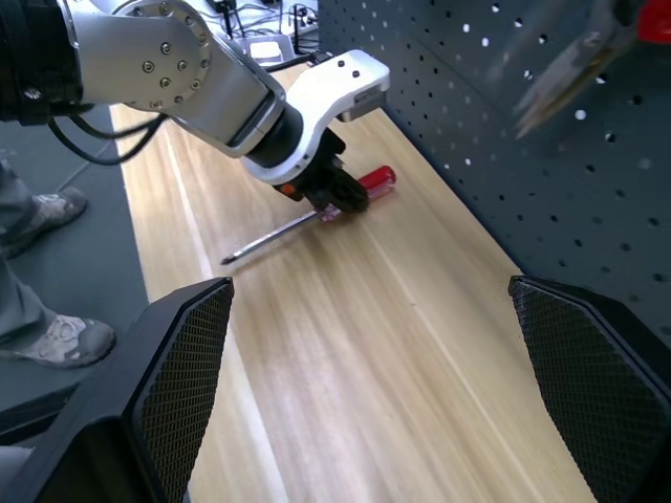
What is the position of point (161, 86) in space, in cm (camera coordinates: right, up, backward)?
(-8.6, 8.5, -21.1)

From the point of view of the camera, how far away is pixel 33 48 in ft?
0.55

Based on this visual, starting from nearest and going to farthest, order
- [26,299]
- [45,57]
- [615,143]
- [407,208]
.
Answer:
[45,57] < [615,143] < [407,208] < [26,299]

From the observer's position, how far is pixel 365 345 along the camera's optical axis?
1.002 feet

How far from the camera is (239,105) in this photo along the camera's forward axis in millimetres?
248

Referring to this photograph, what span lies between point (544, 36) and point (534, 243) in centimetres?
14.7

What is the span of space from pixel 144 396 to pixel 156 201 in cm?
37.2

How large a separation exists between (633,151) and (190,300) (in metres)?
0.25

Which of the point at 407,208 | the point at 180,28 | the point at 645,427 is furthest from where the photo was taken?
the point at 407,208

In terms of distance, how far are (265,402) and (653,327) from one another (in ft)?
0.82

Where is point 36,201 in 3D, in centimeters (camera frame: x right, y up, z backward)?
(-85.8, 14.4, -119.4)

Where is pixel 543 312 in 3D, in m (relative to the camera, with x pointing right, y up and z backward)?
(0.047, -0.013, -0.090)

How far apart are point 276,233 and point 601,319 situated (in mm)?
306

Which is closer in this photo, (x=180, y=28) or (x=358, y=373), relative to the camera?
(x=180, y=28)

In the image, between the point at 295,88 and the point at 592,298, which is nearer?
the point at 592,298

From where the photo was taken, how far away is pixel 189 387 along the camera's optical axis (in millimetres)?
74

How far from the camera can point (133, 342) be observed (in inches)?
2.77

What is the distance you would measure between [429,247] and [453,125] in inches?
4.44

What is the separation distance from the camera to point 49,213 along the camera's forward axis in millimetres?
1224

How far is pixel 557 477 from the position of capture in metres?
0.25

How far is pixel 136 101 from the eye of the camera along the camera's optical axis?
208mm

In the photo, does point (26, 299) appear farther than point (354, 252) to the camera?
Yes

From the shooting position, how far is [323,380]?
29.0cm
